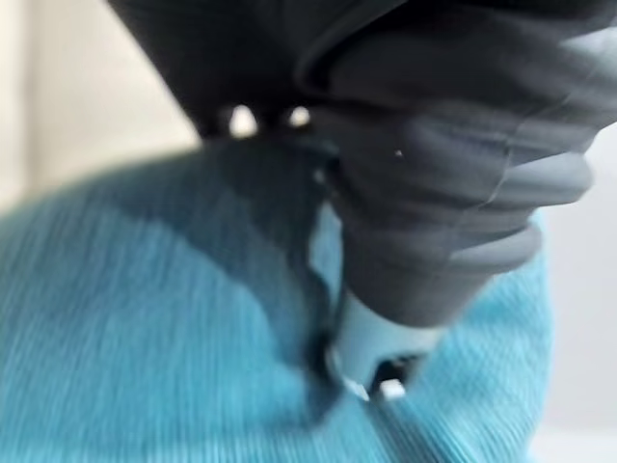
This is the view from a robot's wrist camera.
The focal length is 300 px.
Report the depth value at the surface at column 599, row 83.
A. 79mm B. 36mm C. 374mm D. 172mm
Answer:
A
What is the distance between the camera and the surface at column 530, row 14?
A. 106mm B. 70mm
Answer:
B
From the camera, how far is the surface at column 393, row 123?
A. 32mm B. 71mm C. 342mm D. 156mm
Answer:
B
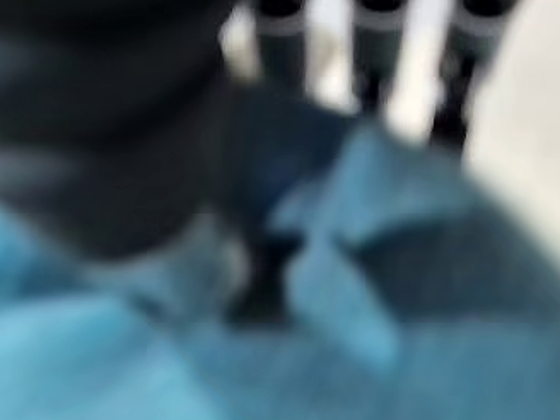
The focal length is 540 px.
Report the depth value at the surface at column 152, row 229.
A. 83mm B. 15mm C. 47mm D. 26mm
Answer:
A
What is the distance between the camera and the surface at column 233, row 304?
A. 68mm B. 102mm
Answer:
B
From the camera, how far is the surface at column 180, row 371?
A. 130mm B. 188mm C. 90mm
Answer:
C
